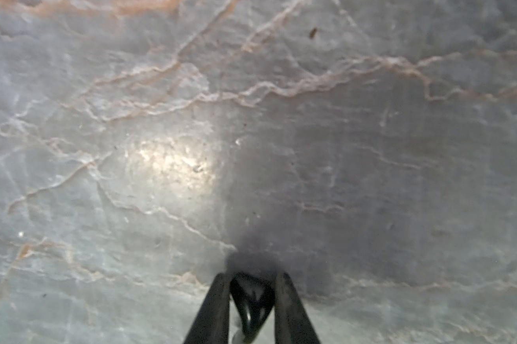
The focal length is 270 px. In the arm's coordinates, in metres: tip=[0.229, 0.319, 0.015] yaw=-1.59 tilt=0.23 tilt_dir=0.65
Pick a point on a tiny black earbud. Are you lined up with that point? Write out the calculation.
Tiny black earbud: pixel (251, 304)
Where the gripper would land: (248, 288)
Offset right in the picture ≈ 0.001 m
Offset up in the picture ≈ -0.003 m
Picture right, in the arm's axes = (cos(yaw), sin(yaw)) = (cos(-1.59), sin(-1.59)) = (-0.019, -1.000)
Picture up, in the arm's axes = (-sin(yaw), cos(yaw)) = (1.000, -0.019)
Move = offset right × picture right + offset up × picture up = 0.001 × (-0.019, -1.000) + (-0.003) × (1.000, -0.019) = (-0.003, -0.001) m
Goal = tip + move = (0.229, 0.319) + (-0.003, -0.001) = (0.226, 0.318) m
Length of the move = √((-0.003)² + (-0.001)²) = 0.003 m
Lined up (within 0.02 m)? 0.003 < 0.02, so yes
